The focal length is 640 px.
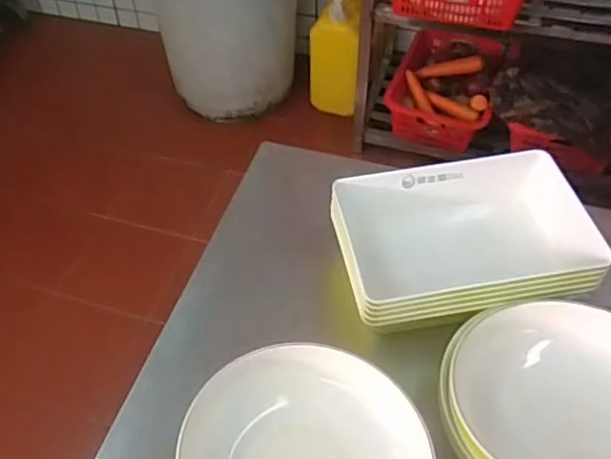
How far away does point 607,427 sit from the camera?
69.0cm

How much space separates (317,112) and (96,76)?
2.878 ft

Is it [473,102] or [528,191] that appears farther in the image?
[473,102]

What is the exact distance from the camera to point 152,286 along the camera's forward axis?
1.963m

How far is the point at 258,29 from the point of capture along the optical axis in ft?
6.701

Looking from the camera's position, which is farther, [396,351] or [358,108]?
[358,108]

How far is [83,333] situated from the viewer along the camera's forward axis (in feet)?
6.230

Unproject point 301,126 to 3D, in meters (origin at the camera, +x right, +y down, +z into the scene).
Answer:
(-0.015, -0.381, 2.326)

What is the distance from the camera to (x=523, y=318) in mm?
724

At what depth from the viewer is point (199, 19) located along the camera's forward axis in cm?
194.3

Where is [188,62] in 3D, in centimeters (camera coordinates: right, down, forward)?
(-38.3, -54.5, 203.9)

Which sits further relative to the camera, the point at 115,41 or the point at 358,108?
the point at 115,41

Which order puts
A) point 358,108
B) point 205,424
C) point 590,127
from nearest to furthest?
point 205,424 → point 590,127 → point 358,108

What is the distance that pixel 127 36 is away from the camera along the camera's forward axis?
99.89 inches

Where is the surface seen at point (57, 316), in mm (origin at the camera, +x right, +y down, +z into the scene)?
(-759, 264, 1915)

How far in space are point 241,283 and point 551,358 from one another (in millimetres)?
389

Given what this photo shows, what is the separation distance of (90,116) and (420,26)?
126.9 centimetres

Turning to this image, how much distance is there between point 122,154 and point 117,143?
0.177ft

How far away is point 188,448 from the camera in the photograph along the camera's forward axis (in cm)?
62.0

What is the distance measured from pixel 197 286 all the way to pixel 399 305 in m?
0.282

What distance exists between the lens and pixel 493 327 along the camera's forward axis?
72.4 cm

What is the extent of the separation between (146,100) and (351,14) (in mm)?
840

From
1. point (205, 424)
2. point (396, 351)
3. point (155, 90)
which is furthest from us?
point (155, 90)
